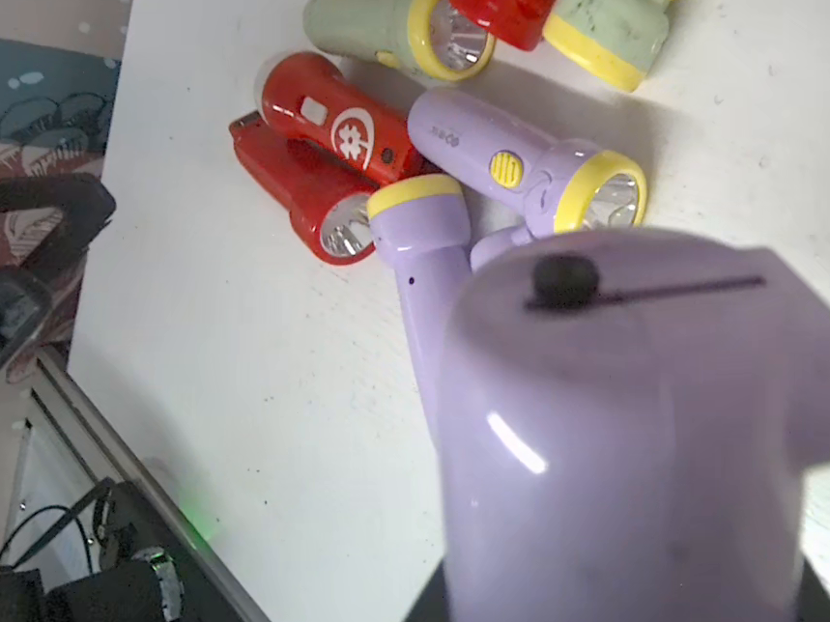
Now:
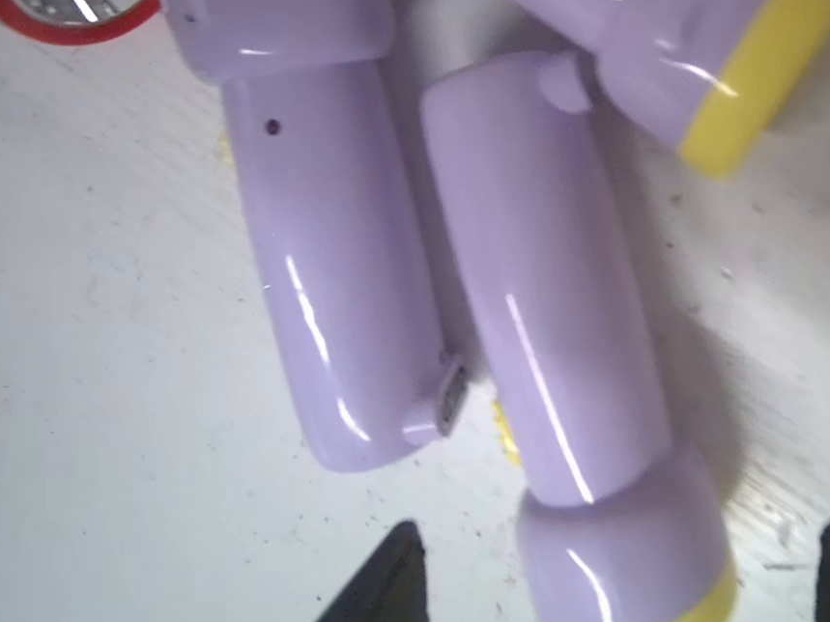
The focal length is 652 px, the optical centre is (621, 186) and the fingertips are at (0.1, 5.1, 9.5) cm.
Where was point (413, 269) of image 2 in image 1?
[478, 347]
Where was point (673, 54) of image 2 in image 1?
[541, 211]
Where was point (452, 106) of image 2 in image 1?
[477, 256]
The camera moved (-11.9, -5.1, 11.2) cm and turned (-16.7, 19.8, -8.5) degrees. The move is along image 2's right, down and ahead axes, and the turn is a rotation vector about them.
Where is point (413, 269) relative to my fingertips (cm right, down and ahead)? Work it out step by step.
Match in image 1: (478, 347)
Lens distortion: small
With the camera's turn undone = (478, 347) rotated by (16.7, -19.8, 8.5) degrees = (206, 118)
Disparity in x = 206 - 413 = -207 px
Pixels from centre = 206 - 621 = -415 px
Depth = (focal length * move right - pixels from centre * move ahead) / disparity = (652 * (-11.9) - (-415) * 11.2) / (-207) = (-7758.8 - (-4648)) / (-207) = -3110.8 / (-207) = 15.0 cm
Right of the camera = (x - centre x) * depth / focal length = (413 - 621) * 15.0 / 652 = -4.8 cm
Down from the camera = (y - centre y) * depth / focal length = (269 - 186) * 15.0 / 652 = 1.9 cm
Offset = (right, down, depth) - fingertips = (-4.8, 1.9, 15.0) - (0.1, 5.1, 9.5) = (-4.9, -3.2, 5.5) cm
Between the fingers? no
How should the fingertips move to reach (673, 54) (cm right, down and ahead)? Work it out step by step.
Match in image 1: (541, 211)
Lens distortion: small
With the camera's turn undone = (541, 211) rotated by (16.7, -19.8, 8.5) degrees = (295, -25)
Disparity in x = 295 - 673 = -378 px
Pixels from centre = 295 - 621 = -326 px
Depth = (focal length * move right - pixels from centre * move ahead) / disparity = (652 * (-11.9) - (-326) * 11.2) / (-378) = (-7758.8 - (-3651.2)) / (-378) = -4107.6 / (-378) = 10.9 cm
Right of the camera = (x - centre x) * depth / focal length = (673 - 621) * 10.9 / 652 = 0.9 cm
Down from the camera = (y - centre y) * depth / focal length = (54 - 186) * 10.9 / 652 = -2.2 cm
Offset = (right, down, depth) - fingertips = (0.9, -2.2, 10.9) - (0.1, 5.1, 9.5) = (0.8, -7.3, 1.4) cm
Between the fingers? no
